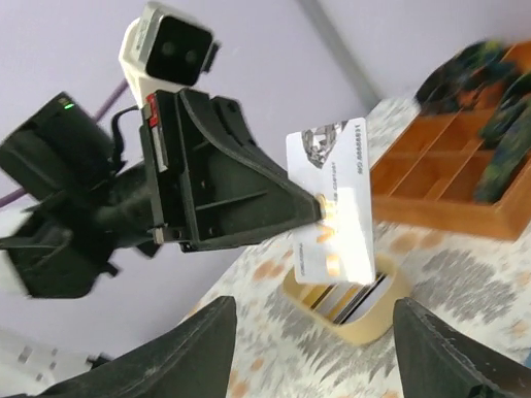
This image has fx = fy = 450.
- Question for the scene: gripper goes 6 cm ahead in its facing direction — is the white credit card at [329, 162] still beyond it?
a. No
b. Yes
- b.
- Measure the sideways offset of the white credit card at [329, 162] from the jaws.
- 0.7 cm to the right
